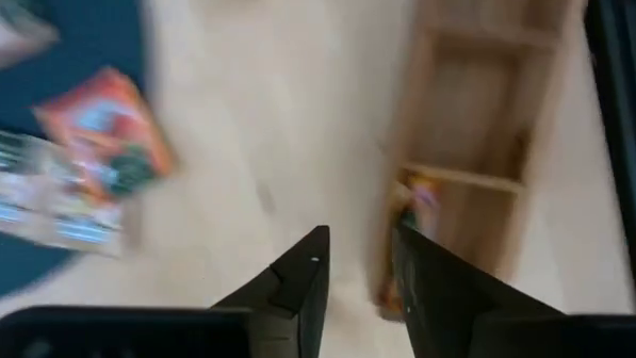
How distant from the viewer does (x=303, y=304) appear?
2.52 inches

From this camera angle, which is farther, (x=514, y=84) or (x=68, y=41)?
(x=68, y=41)

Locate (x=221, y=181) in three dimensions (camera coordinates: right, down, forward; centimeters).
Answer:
(-6.9, 0.2, 24.6)

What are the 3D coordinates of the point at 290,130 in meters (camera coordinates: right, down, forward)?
(-0.019, -0.033, 0.238)

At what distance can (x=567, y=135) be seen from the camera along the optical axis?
22.7 centimetres

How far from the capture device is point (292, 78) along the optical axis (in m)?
0.234

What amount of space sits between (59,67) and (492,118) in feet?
0.969

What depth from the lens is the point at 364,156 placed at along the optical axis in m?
0.237

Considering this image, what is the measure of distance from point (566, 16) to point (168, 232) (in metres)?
0.278

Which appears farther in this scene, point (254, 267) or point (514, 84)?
point (254, 267)

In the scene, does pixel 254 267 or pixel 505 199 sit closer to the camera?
pixel 505 199

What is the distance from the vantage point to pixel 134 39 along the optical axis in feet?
0.779

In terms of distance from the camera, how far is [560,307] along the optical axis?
242 mm

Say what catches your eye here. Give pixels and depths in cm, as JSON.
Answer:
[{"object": "orange sachet", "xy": [416, 202], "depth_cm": 18.8}]

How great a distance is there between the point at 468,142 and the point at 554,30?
0.076 metres

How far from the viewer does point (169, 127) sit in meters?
0.244

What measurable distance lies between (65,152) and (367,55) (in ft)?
0.729

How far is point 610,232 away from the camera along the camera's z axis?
233 millimetres
